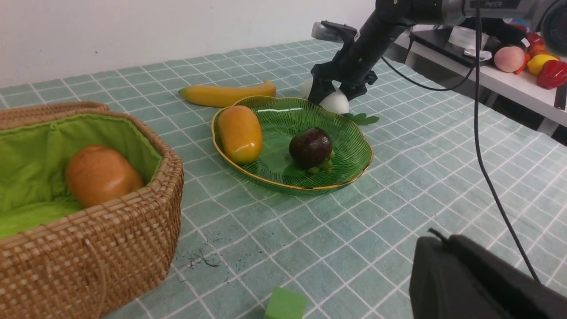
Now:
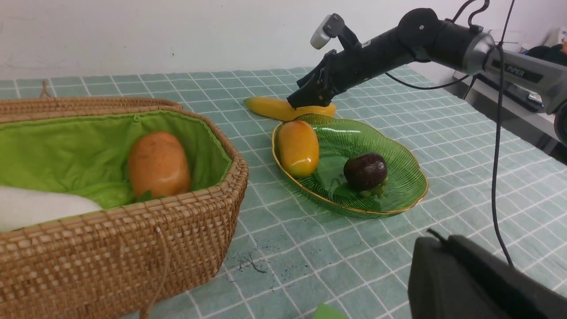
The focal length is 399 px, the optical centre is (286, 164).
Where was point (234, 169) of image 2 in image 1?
[165, 166]
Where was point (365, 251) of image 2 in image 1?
[318, 227]
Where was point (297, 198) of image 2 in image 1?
[245, 185]
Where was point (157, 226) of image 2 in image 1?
[85, 238]
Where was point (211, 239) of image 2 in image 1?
[151, 243]
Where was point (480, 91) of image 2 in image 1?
[418, 52]
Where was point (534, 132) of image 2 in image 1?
[472, 87]
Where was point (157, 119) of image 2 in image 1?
[77, 125]
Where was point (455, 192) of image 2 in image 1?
[401, 156]
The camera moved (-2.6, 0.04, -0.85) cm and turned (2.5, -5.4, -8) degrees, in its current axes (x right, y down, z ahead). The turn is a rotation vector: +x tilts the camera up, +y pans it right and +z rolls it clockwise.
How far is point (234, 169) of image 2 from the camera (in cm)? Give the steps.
In image 1: (165, 166)
Lens distortion: small
Corrected for the turn = (165, 166) rotated by (-2.5, 5.4, 8) degrees = (205, 169)
Disparity in x = 205 − 234 = -29 px
Pixels from centre = 205 − 286 = -81 px
Depth = (focal length × move right − pixels from centre × move ahead) ÷ disparity = (399 × (-2.6) − (-81) × (-0.85)) ÷ (-29) = (-1037.4 − 68.85) ÷ (-29) = -1106.25 ÷ (-29) = 38.1 cm
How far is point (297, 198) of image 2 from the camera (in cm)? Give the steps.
In image 1: (245, 185)
Lens distortion: small
Corrected for the turn = (245, 185) rotated by (-2.5, 5.4, 8) degrees = (279, 199)
Disparity in x = 279 − 297 = -18 px
Pixels from centre = 279 − 286 = -7 px
Depth = (focal length × move right − pixels from centre × move ahead) ÷ disparity = (399 × (-2.6) − (-7) × (-0.85)) ÷ (-18) = (-1037.4 − 5.95) ÷ (-18) = -1043.35 ÷ (-18) = 58.0 cm
